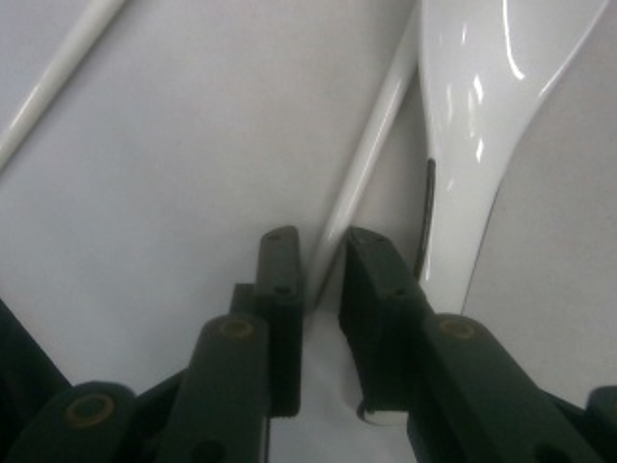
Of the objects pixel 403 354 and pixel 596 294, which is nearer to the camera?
pixel 403 354

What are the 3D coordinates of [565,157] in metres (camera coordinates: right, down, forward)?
(0.063, -0.018, 0.107)

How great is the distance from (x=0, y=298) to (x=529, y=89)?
0.148 meters

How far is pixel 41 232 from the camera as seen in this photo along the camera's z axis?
10.8 cm

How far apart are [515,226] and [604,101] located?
3.6 centimetres

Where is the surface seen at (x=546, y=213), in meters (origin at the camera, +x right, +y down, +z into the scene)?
(0.060, -0.005, 0.109)

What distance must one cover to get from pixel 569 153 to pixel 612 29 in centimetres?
3.0

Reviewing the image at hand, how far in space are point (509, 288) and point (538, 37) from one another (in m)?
0.061

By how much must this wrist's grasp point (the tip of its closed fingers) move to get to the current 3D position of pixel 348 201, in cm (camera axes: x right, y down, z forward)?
(0.8, -1.4, -0.4)

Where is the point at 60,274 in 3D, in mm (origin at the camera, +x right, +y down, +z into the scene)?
(-68, 12, 110)

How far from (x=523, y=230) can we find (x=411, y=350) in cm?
6.1

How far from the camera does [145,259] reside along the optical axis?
110mm

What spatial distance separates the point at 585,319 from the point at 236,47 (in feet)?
0.372

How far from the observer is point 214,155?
0.349 feet

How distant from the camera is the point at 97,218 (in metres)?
0.108

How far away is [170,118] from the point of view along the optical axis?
0.105 metres

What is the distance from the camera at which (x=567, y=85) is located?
0.105 m

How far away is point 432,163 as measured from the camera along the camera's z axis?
104 millimetres

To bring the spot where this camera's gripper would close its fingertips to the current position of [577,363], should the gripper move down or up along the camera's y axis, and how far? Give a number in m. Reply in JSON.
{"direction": "down", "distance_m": 0.028}

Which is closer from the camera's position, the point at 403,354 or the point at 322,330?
the point at 403,354

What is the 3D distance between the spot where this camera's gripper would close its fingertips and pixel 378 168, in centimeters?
2.8

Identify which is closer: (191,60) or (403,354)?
(403,354)

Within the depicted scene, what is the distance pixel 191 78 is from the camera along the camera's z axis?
0.340ft

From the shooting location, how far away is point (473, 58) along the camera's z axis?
10.0 centimetres

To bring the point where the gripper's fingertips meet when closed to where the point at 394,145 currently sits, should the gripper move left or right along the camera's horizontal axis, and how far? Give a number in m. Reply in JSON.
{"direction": "right", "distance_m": 0.020}
